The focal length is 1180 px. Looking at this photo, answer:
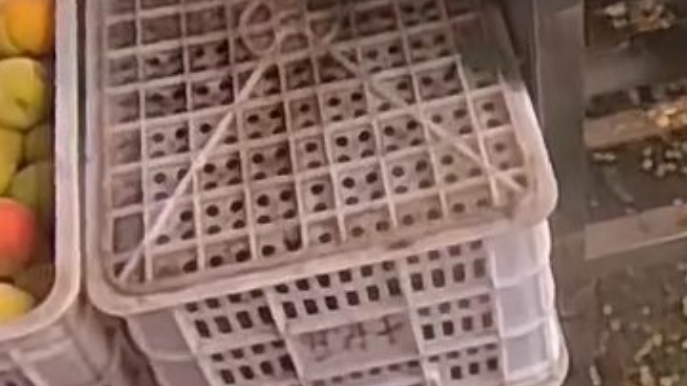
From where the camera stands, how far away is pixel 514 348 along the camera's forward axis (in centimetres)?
99.0

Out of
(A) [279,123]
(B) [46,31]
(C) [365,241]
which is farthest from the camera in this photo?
(B) [46,31]

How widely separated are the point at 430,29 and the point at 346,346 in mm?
263

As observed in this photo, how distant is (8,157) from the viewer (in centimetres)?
103.8

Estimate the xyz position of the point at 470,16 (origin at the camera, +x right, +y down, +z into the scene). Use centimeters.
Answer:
(10.5, -14.7, 97.3)

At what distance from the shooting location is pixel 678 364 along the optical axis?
153.3cm

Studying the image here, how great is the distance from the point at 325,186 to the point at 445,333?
0.523 feet

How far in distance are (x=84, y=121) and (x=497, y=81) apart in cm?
33.3

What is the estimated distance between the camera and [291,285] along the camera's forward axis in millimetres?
866

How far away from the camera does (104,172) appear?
36.54 inches

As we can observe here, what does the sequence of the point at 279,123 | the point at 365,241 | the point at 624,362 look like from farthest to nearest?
the point at 624,362 → the point at 279,123 → the point at 365,241

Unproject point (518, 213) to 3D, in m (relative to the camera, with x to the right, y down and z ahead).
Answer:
(0.127, 0.015, 0.854)

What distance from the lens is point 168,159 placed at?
925mm

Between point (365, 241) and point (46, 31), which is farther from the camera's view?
point (46, 31)

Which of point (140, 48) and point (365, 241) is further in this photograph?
point (140, 48)

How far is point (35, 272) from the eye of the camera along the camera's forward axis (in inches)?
37.24

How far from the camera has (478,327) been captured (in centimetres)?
94.7

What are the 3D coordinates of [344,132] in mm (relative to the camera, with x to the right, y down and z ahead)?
(1, -47, 921)

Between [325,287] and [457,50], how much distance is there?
0.228 meters

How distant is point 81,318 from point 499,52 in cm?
38.6

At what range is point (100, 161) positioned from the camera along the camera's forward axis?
0.932 metres

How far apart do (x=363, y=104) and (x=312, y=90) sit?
0.147 feet

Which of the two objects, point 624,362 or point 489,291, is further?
point 624,362
